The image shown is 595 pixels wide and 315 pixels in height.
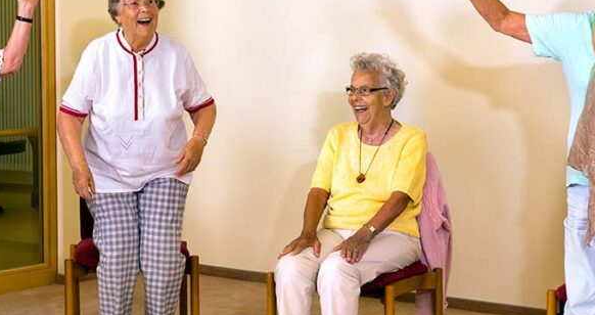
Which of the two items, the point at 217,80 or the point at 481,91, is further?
the point at 217,80

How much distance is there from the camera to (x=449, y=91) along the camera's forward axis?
17.7 ft

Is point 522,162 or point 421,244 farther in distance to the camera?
point 522,162

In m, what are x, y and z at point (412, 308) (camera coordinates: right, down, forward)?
(0.52, 0.68, 5.55)

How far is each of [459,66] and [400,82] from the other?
3.54ft

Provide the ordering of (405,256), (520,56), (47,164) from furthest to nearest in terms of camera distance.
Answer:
(47,164) > (520,56) > (405,256)

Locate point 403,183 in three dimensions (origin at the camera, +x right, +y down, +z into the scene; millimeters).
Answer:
(363, 89, 4200)

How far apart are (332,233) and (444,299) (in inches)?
18.4

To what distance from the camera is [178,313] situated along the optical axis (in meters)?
5.42

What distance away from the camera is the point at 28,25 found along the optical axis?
166 inches

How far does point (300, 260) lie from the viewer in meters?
4.08

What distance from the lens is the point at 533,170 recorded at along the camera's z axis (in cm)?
518

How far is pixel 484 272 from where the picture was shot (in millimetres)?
5390

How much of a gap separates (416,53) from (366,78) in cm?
128

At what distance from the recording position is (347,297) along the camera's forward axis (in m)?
3.97

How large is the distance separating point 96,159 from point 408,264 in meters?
1.19

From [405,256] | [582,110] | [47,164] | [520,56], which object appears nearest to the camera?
[582,110]

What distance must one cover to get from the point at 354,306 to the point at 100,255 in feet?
3.37

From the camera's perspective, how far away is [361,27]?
5.68 meters

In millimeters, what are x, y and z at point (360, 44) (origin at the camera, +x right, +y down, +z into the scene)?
(293, -526, 5694)

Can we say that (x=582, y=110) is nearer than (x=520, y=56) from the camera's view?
Yes

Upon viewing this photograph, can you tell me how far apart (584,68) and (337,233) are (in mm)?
1156

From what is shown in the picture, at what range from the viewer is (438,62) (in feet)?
17.8
